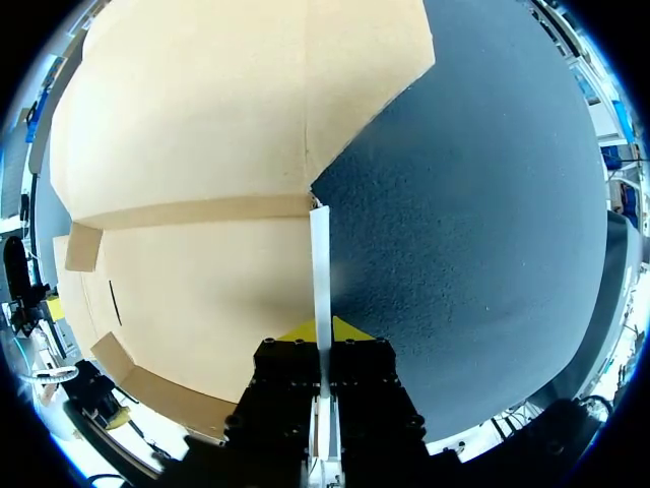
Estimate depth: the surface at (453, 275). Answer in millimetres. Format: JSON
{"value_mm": 104}
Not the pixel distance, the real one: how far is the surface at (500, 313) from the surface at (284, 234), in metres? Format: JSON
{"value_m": 0.150}
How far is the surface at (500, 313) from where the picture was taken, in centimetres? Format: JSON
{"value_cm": 10.7}
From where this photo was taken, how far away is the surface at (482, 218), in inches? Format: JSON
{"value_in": 3.9}
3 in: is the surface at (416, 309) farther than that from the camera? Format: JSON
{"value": true}
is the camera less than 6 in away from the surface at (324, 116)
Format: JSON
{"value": true}
